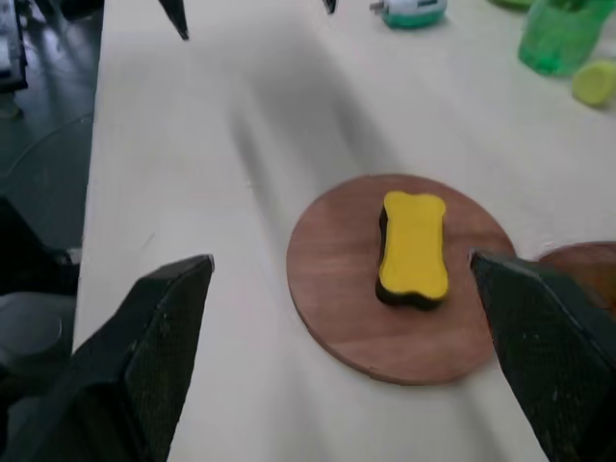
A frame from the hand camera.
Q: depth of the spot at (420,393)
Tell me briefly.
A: 20.3 cm or so.
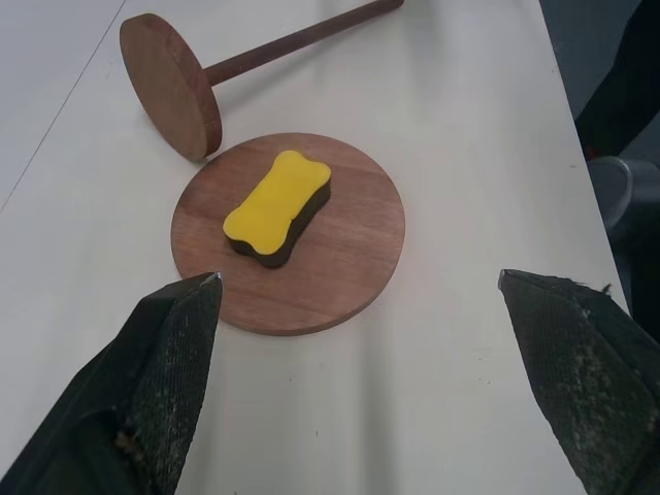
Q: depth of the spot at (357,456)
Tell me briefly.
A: 19.4 cm or so.
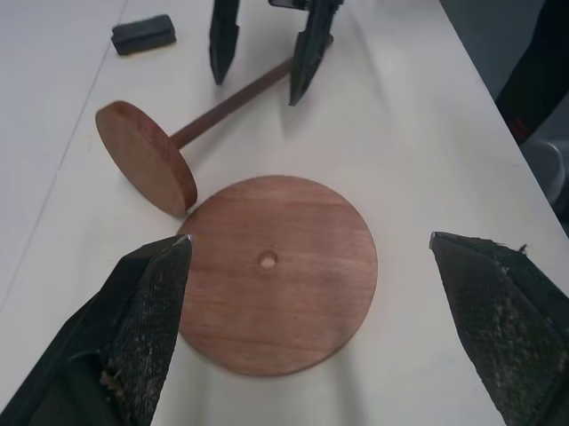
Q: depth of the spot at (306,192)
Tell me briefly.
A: 26.2 cm or so.
